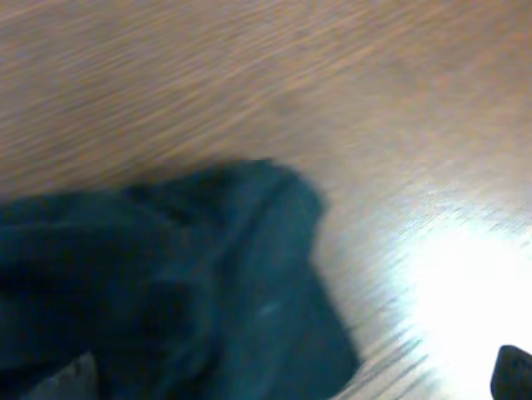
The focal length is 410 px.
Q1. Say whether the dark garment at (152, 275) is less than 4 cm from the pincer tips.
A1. No

